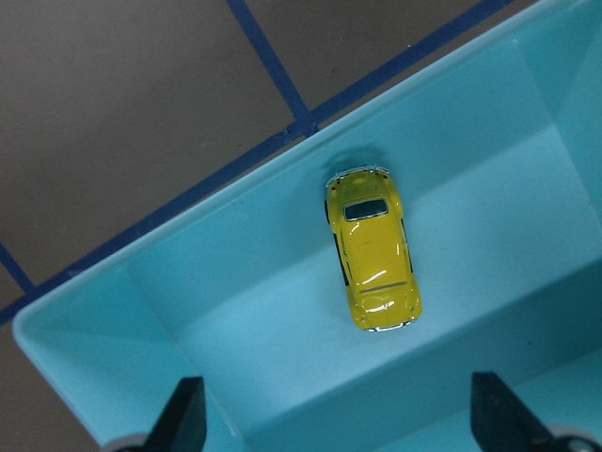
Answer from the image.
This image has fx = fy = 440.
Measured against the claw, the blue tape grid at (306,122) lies left.
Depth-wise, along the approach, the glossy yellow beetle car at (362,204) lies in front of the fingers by 106mm.
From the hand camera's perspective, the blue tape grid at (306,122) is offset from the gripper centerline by 110mm up.
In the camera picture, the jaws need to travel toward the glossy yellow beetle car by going up.
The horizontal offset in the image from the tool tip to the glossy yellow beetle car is 23mm to the right.
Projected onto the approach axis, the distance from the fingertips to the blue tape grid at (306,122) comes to 136mm.
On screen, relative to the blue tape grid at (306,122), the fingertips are lower.
